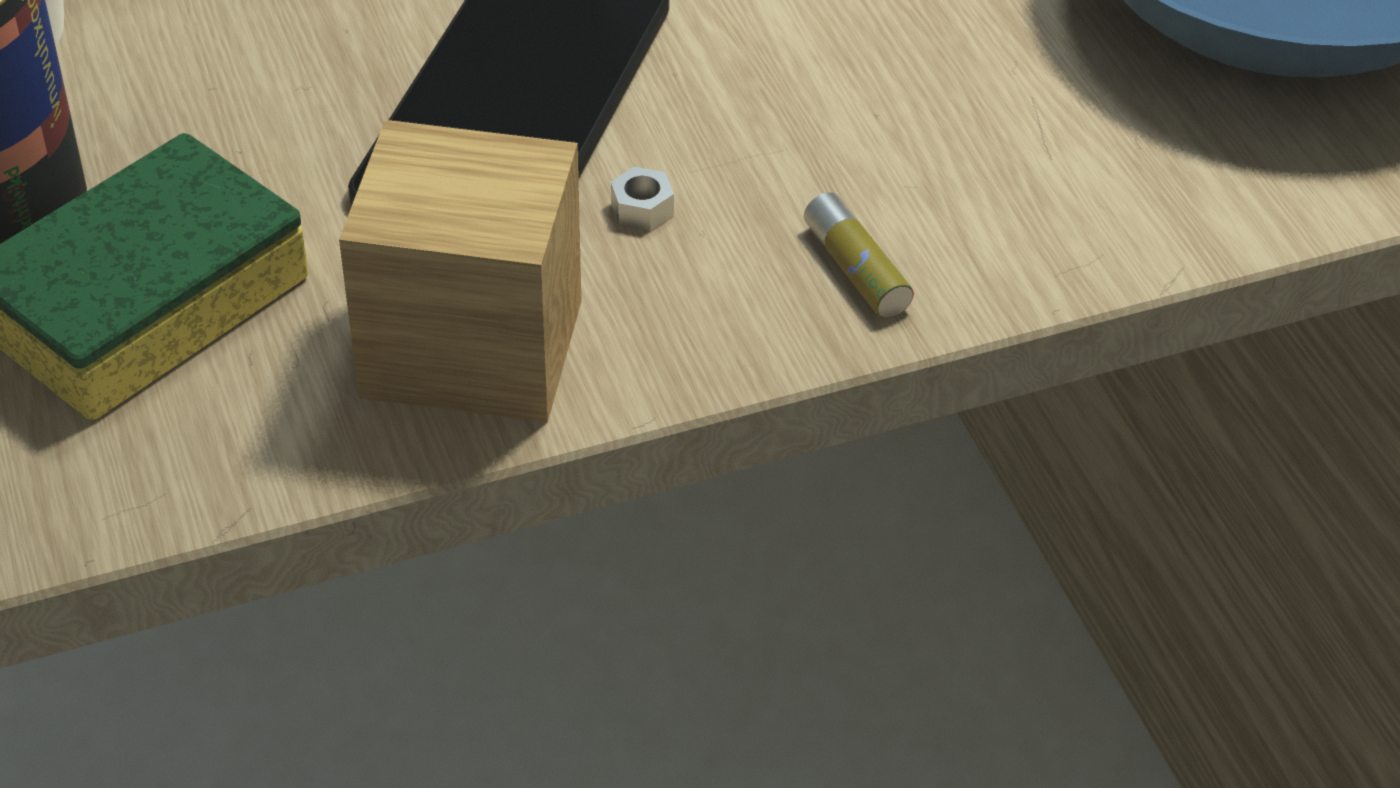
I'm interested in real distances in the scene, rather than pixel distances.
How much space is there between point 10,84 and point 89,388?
0.320 ft

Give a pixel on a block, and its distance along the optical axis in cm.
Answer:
[463,269], 72.3 cm

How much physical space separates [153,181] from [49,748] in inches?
35.37

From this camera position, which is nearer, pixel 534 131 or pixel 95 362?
pixel 95 362

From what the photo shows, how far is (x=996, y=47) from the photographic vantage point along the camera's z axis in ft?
2.94

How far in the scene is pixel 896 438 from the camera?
1.80m

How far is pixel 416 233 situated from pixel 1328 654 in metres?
0.79

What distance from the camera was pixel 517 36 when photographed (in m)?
0.88

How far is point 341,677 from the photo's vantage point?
5.405 ft

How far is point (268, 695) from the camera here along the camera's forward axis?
1.64m

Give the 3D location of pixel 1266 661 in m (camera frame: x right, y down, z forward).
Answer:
(0.332, 0.157, 1.434)

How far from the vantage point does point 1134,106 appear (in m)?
0.88

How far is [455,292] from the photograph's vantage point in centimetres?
73.0

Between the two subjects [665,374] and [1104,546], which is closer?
[665,374]

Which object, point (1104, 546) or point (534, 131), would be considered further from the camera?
point (1104, 546)

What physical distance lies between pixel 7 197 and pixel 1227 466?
83.6 centimetres

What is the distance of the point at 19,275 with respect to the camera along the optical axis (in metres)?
0.76

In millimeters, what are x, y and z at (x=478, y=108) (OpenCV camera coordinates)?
(-78, -100, 856)

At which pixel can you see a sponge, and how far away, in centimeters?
[144,273], 76.6 centimeters
